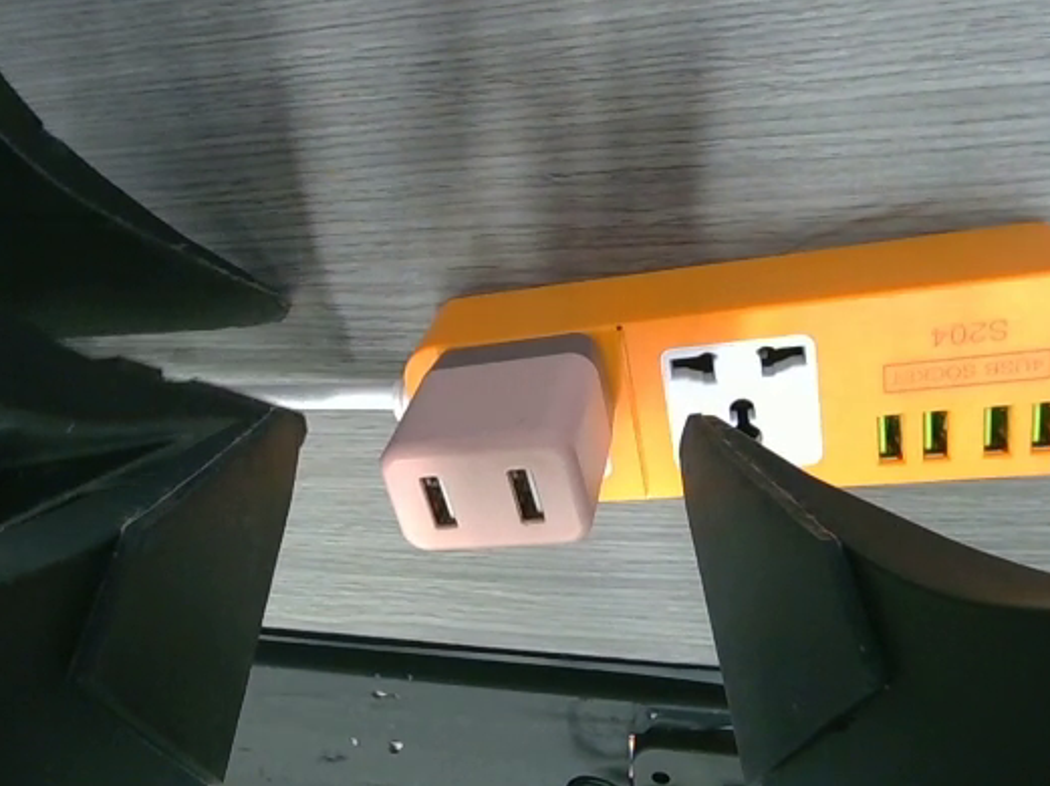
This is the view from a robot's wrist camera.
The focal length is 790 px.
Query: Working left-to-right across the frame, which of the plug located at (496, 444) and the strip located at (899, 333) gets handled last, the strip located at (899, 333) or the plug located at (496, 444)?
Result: the strip
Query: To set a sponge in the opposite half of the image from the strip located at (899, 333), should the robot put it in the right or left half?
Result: left
